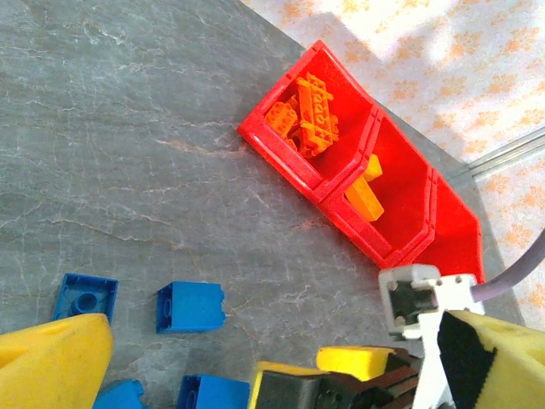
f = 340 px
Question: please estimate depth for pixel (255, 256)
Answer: Looks like 0.327 metres.

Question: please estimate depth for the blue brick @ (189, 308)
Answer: Looks like 0.234 metres.

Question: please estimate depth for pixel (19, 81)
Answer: Looks like 0.258 metres.

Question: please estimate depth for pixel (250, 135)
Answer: Looks like 0.344 metres.

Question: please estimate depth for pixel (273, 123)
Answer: Looks like 0.381 metres.

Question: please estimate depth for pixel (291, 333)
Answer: Looks like 0.315 metres.

